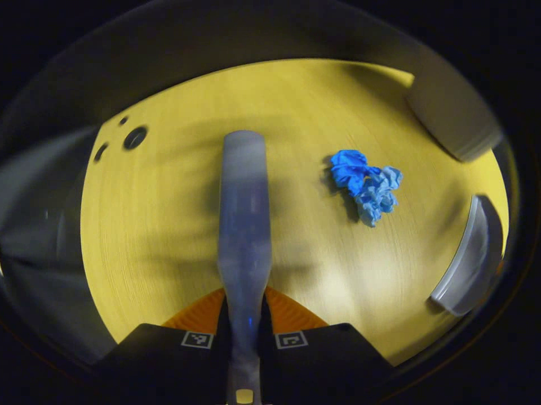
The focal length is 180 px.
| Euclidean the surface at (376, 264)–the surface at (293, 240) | 10 centimetres. |
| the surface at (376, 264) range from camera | 16 centimetres. |
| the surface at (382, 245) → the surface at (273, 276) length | 12 centimetres. |
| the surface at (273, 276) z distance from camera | 16 centimetres. |
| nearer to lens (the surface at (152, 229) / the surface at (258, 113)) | The surface at (152, 229). |
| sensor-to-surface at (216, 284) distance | 15 centimetres. |
